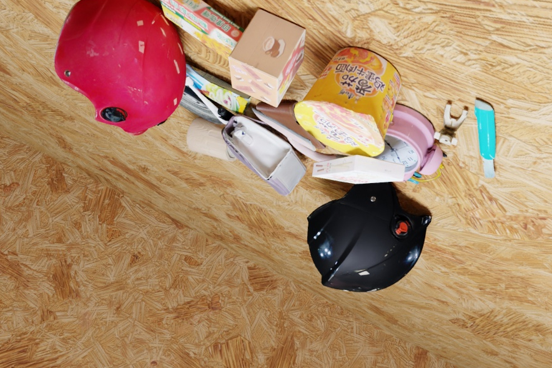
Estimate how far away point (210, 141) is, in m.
1.265
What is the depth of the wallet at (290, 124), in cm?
109.7
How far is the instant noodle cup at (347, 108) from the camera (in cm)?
82.2
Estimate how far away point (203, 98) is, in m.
1.095
